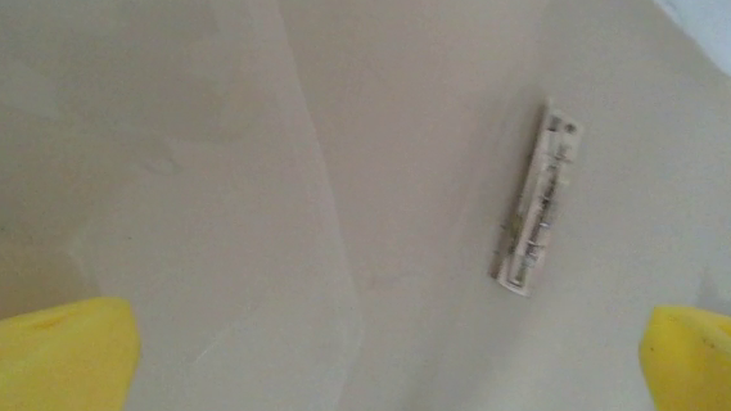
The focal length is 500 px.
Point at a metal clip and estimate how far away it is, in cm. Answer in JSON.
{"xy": [524, 243], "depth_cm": 25.3}
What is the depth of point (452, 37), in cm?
24.6
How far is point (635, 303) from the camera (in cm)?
28.5
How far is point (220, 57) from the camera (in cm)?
19.7
